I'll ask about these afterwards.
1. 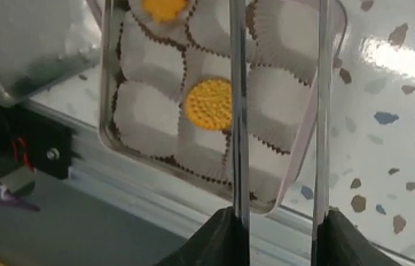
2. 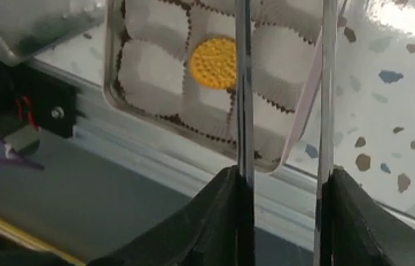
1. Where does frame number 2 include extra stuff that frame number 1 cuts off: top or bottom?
Bottom.
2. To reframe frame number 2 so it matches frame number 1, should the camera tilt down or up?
Up.
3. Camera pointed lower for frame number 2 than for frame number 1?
Yes.
